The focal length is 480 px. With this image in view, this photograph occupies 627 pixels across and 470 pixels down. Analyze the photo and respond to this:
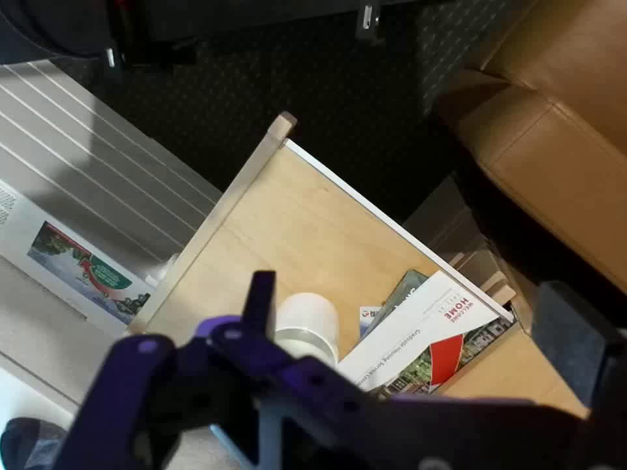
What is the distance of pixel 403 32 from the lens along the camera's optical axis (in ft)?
3.581

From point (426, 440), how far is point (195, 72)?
1238 millimetres

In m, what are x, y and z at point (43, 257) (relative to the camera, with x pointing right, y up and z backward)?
(-0.411, -0.034, -0.739)

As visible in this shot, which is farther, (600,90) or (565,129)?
(600,90)

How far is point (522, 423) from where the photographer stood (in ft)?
0.292

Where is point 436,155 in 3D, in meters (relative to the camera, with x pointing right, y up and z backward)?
(0.303, 0.195, -1.172)

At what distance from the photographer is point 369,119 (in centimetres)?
117.2

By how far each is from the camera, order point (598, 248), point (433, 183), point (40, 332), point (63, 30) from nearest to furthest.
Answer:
point (63, 30) < point (598, 248) < point (40, 332) < point (433, 183)

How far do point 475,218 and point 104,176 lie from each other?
2.155 ft

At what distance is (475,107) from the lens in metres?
0.645

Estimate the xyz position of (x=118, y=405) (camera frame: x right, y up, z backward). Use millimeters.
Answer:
(-36, -31, -89)

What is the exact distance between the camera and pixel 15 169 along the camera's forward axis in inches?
29.05

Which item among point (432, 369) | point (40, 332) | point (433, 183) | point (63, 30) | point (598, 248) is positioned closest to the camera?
point (63, 30)

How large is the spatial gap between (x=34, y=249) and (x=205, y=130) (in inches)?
23.44

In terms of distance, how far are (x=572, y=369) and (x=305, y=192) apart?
17.65 inches

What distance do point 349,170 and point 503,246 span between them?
58.9 centimetres

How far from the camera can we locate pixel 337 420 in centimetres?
8.0

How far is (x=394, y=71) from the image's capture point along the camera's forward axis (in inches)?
44.28

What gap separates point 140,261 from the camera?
2.479ft

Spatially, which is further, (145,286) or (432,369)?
(145,286)

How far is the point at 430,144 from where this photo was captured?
116.7 cm

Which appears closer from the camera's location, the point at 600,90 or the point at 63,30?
the point at 63,30

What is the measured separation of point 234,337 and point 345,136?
3.674 feet
